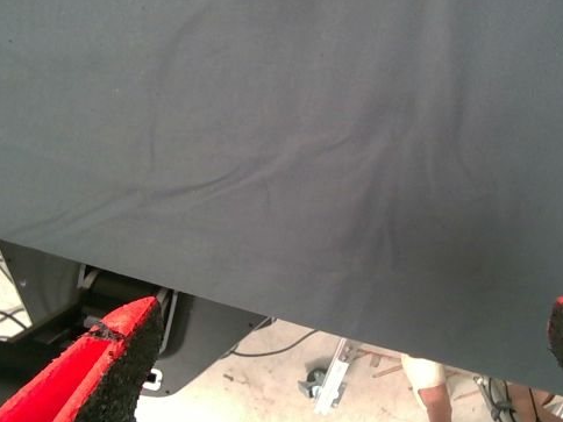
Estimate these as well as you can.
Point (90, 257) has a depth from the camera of thirty-three centimetres.
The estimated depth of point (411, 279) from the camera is thirty-one centimetres.
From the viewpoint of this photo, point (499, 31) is twenty-six centimetres away.
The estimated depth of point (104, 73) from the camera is twenty-nine centimetres.
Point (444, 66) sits twenty-seven centimetres from the camera.
